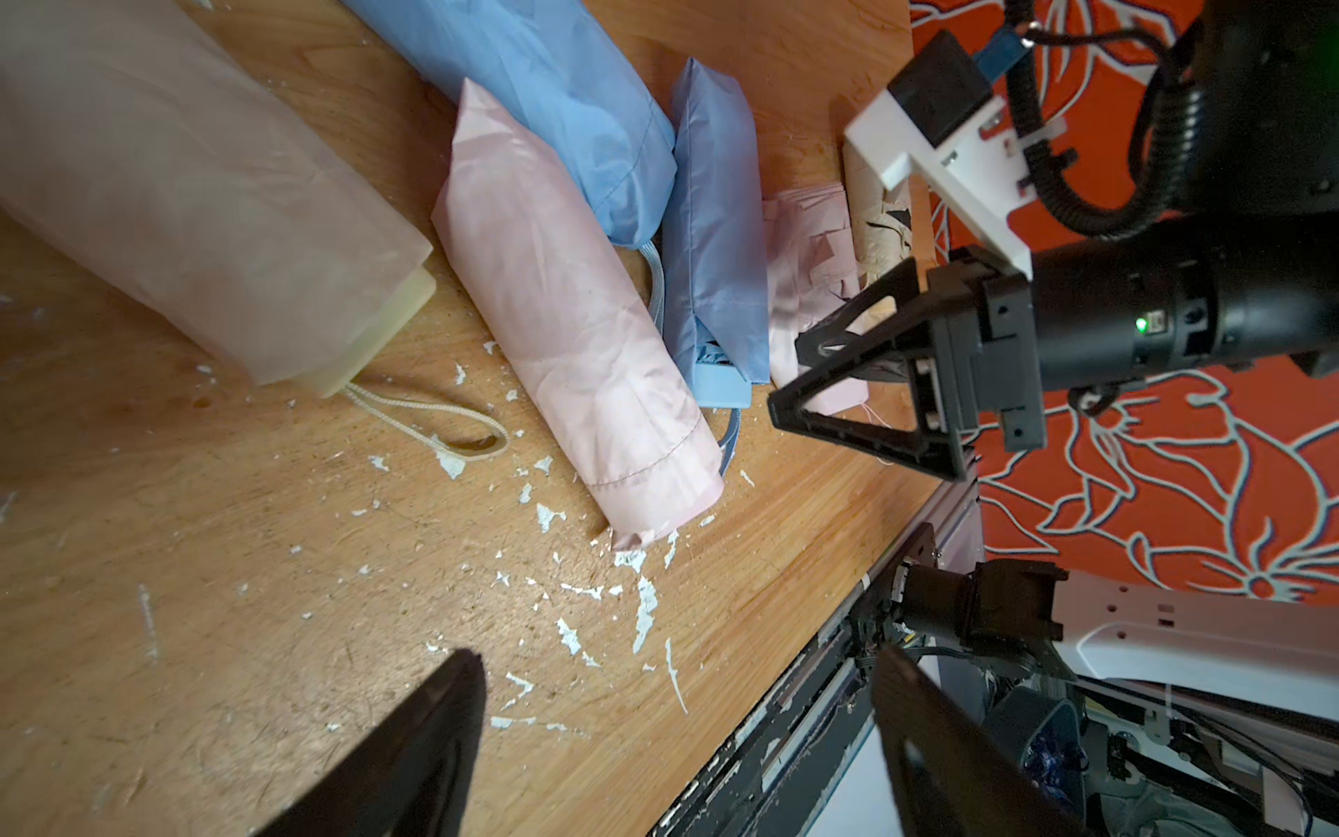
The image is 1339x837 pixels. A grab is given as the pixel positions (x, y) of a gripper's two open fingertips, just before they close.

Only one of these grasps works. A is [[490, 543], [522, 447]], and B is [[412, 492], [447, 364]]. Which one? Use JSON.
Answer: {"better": "B", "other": "misses"}

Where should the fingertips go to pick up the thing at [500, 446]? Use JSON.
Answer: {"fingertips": [[437, 484], [471, 384]]}

